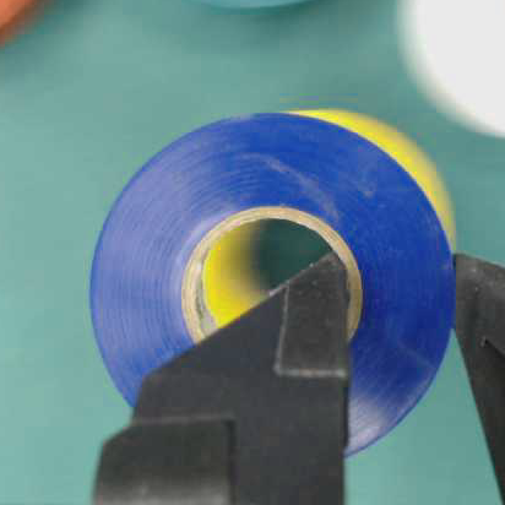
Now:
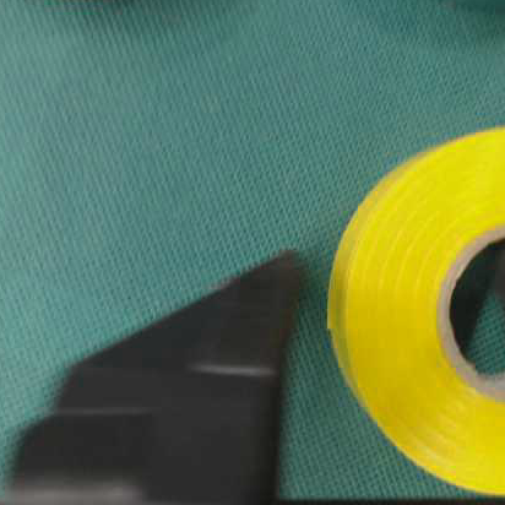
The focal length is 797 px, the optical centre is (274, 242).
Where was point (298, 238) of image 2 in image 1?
hidden
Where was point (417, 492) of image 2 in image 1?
hidden
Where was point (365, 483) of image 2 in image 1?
hidden
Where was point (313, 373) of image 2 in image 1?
hidden
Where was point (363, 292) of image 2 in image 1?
hidden
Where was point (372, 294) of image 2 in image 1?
hidden
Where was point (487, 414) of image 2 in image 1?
hidden
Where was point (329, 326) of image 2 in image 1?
hidden
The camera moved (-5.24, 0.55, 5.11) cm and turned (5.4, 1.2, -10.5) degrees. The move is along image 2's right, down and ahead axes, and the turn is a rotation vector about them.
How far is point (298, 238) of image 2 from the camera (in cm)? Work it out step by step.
Match in image 1: hidden, so can't triangulate
Estimated depth ≈ 17.4 cm
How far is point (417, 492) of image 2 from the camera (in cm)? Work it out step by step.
Match in image 1: hidden, so can't triangulate
Estimated depth ≈ 17.9 cm
